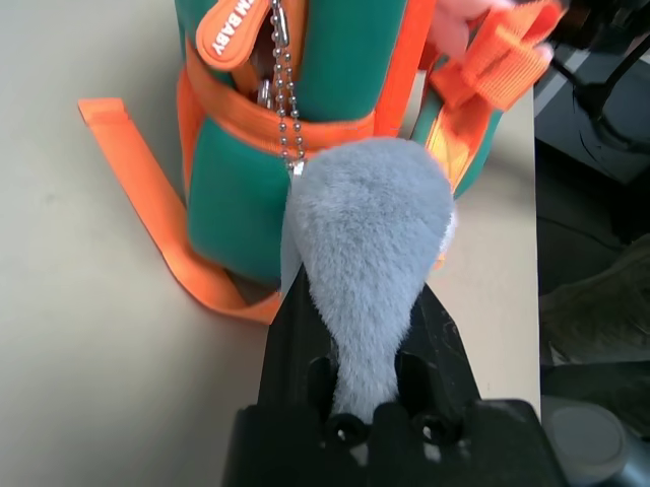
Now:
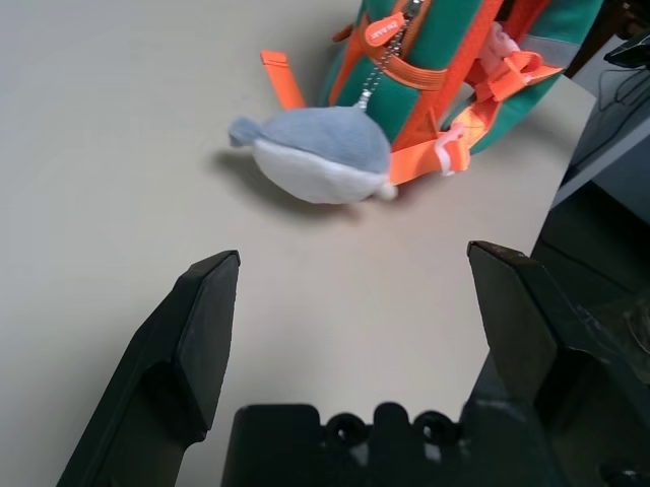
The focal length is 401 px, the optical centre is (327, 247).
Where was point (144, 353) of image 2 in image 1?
on the gripper
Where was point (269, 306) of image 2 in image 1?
out of view
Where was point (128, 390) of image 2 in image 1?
on the gripper
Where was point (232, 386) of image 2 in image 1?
out of view
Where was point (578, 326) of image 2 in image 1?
on the gripper
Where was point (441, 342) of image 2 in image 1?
out of view
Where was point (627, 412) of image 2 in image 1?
on the gripper
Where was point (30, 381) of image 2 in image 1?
out of view
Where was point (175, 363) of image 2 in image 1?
on the gripper
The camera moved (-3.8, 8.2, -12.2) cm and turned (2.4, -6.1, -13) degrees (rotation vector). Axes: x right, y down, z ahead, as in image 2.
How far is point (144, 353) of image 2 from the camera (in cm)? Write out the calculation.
Same point in image 1: it moves with the camera, so can't triangulate
Depth ≈ 7.8 cm
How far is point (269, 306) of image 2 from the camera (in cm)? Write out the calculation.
Same point in image 1: out of view, so can't triangulate
Depth ≈ 23.5 cm
